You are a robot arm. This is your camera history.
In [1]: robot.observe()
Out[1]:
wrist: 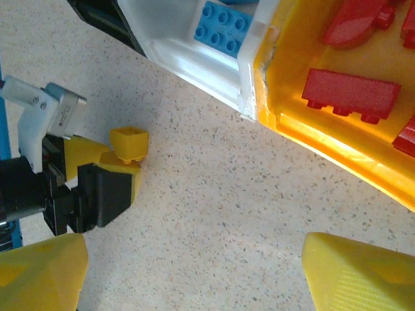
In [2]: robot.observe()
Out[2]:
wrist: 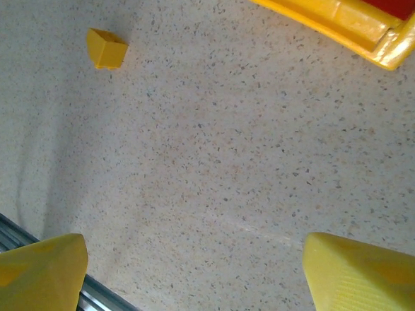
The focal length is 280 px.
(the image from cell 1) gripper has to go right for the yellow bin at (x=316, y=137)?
Yes
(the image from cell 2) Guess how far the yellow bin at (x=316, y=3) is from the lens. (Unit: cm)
Roughly 16.2 cm
